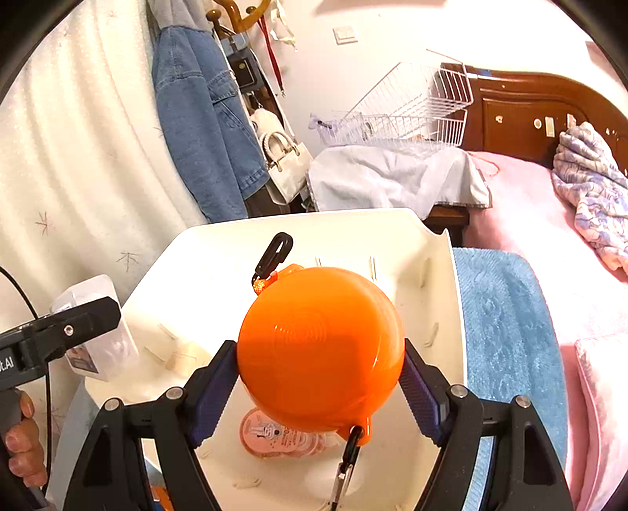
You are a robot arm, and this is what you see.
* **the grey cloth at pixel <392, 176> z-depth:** 63.8 centimeters
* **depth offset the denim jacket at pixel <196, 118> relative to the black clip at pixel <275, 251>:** 32.4 centimeters
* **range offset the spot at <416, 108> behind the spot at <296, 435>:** 60.8 centimeters
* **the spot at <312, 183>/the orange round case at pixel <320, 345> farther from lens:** the spot at <312, 183>
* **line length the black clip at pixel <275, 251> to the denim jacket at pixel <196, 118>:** 57.7 centimeters
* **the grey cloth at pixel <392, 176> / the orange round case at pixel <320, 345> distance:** 67.0 centimeters
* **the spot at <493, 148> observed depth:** 66.5 centimeters
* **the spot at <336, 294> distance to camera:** 9.7 centimeters
